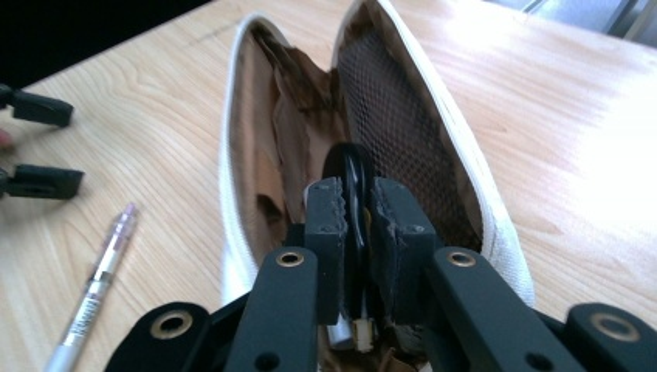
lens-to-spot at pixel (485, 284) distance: 62mm.
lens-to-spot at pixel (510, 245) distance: 98mm.
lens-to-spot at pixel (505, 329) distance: 52mm.
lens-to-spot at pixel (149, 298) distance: 205mm.
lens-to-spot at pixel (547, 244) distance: 205mm.
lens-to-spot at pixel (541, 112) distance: 274mm.
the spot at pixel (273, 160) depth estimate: 159mm.
